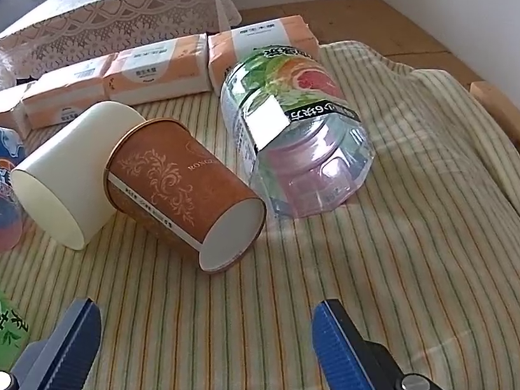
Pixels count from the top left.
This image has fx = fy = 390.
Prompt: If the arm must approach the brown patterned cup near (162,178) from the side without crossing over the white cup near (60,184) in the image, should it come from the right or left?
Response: right

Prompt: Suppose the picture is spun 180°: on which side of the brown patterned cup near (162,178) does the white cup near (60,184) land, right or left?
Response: right

